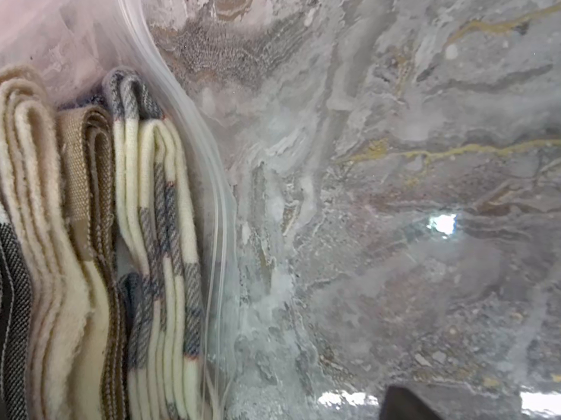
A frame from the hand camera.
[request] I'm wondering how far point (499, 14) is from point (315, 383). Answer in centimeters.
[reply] The estimated distance from point (499, 14) to point (315, 383) is 16.9 centimeters.
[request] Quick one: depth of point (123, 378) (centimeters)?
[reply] The camera is separated from point (123, 378) by 21.9 centimeters.
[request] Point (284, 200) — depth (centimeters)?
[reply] Seen from the camera, point (284, 200) lies at a depth of 21.4 centimeters.
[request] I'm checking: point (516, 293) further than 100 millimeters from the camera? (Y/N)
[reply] Y
